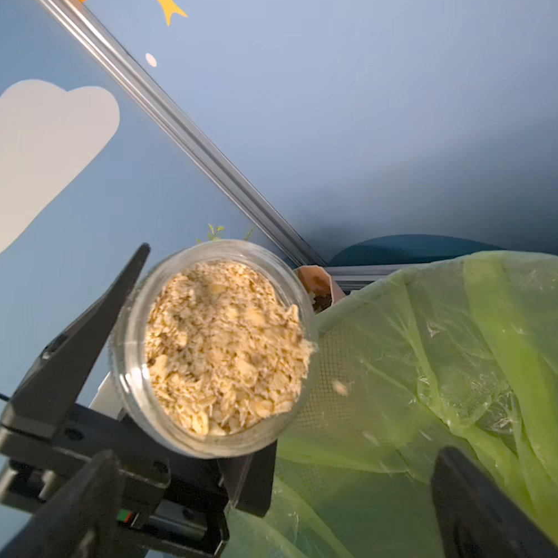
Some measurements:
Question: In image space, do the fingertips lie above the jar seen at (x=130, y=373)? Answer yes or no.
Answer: No.

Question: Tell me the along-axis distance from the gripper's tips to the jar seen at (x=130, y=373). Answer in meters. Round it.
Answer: Estimated 0.03m.

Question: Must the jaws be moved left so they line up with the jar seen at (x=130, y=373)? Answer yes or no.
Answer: Yes.

